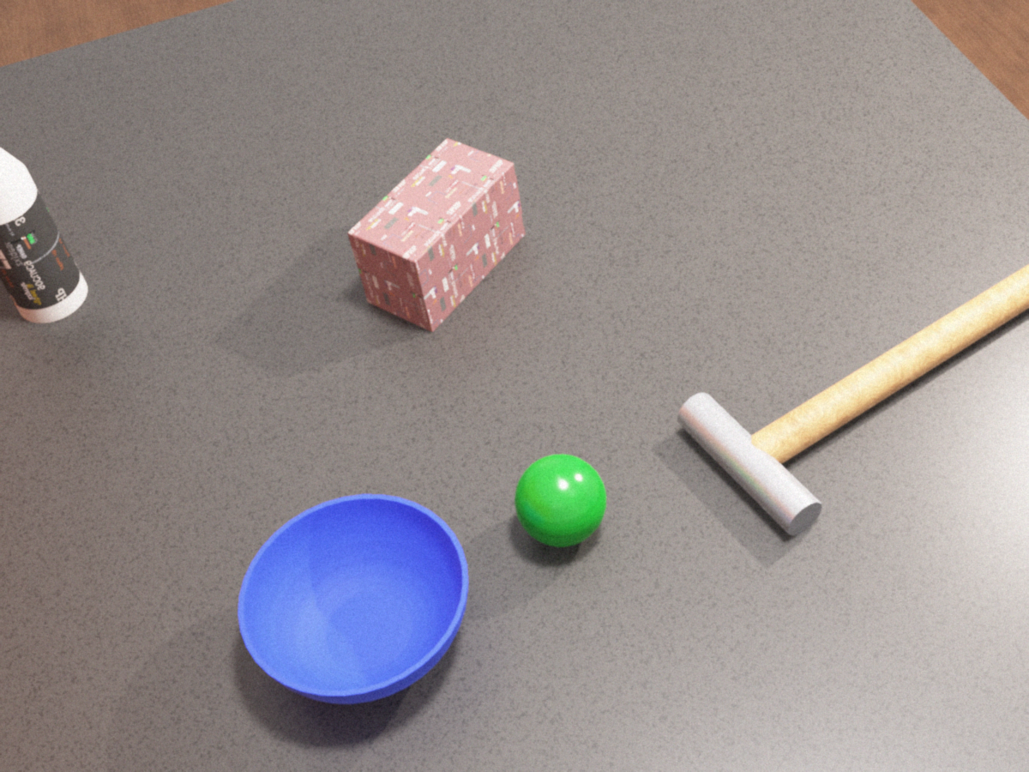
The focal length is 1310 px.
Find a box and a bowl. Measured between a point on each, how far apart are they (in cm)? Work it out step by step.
Box: pixel (438, 233), depth ≈ 91.9 cm
Bowl: pixel (354, 599), depth ≈ 81.2 cm
Difference across the image ≈ 24.2 cm
Depth difference = 91.9 − 81.2 = 10.7 cm
Distance = √(difference across the image² + depth difference²) = √(24.2² + 10.7²) = 26.5 cm
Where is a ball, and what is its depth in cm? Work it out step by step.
Pixel: (560, 500)
Edge pixels: (514, 500), (605, 500)
Size in pixels = 605 − 514 = 91 px
True size ≈ 5.5 cm
Distance from the camera = focal length × true size ÷ size in pixels = 1310 × 5.5 ÷ 91 = 79.2 cm
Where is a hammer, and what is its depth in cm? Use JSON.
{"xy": [839, 405], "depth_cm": 83.9}
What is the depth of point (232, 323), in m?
0.989
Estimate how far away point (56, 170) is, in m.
1.139
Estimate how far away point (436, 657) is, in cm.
73.3
